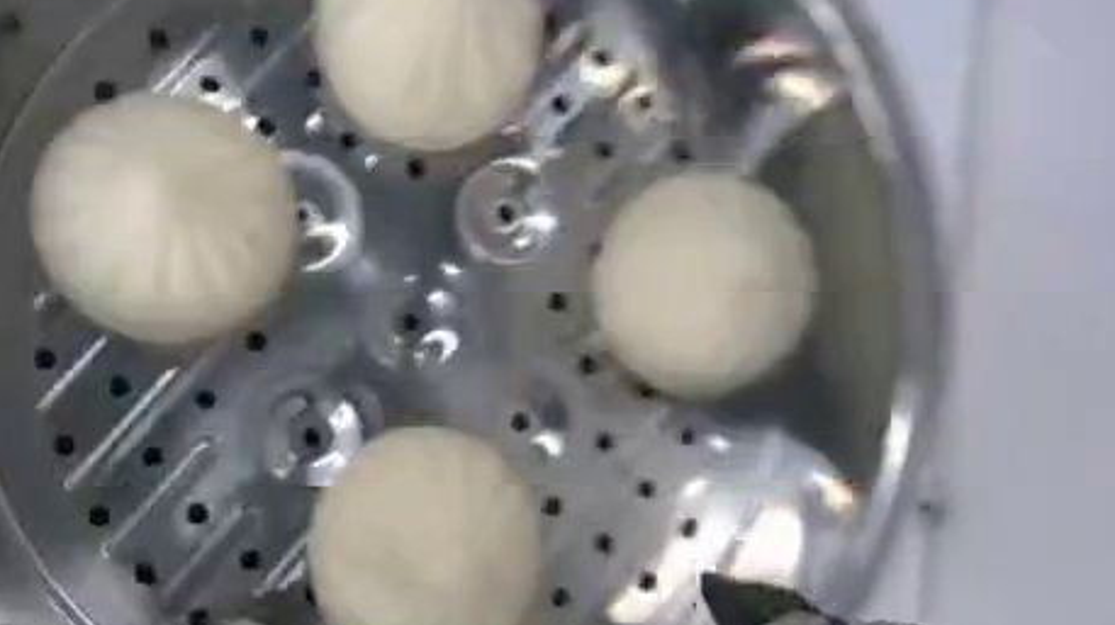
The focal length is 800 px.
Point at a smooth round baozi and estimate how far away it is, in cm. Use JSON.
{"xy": [161, 195], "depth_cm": 21.6}
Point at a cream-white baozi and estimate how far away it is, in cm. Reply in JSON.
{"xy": [427, 6], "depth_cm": 23.5}
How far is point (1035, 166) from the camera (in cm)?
45.9
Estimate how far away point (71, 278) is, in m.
0.222
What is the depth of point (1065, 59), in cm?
46.7
